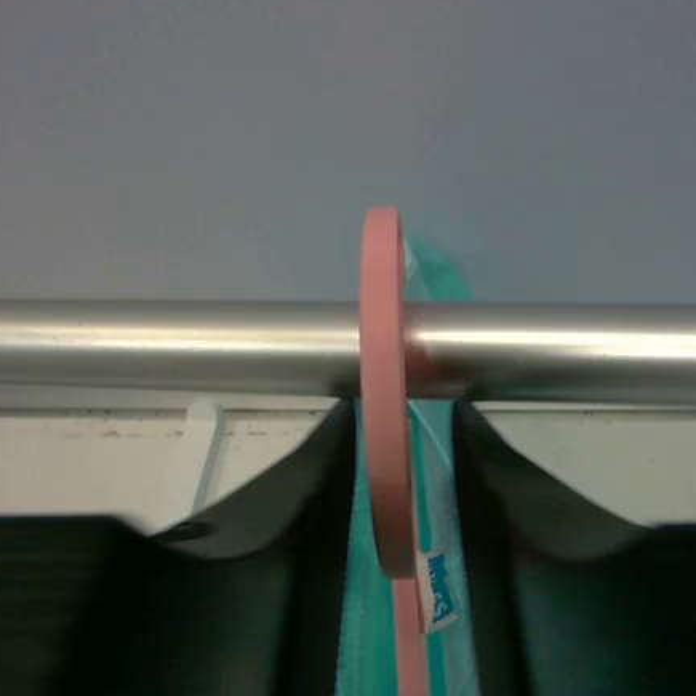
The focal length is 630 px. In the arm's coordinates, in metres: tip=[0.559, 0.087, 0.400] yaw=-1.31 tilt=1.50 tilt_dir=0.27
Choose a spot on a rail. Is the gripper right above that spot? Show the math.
Rail: pixel (128, 343)
Spot straight below the gripper: (405, 399)
Error right in the picture ~ -0.051 m
Error up in the picture ~ -0.003 m
Picture right, in the arm's axes = (cos(yaw), sin(yaw)) = (cos(-1.31), sin(-1.31)) = (0.258, -0.966)
Picture up, in the arm's axes = (-sin(yaw), cos(yaw)) = (0.966, 0.258)
Move = error right * picture right + error up * picture up = -0.051 * (0.258, -0.966) + (-0.003) * (0.966, 0.258) = (-0.016, 0.048) m
Target = tip + move = (0.559, 0.087) + (-0.016, 0.048) = (0.543, 0.135) m
Distance to move = sqrt((-0.016)**2 + 0.048**2) = 0.051 m
Lined up (within 0.02 m)? 0.051 >= 0.02, so no
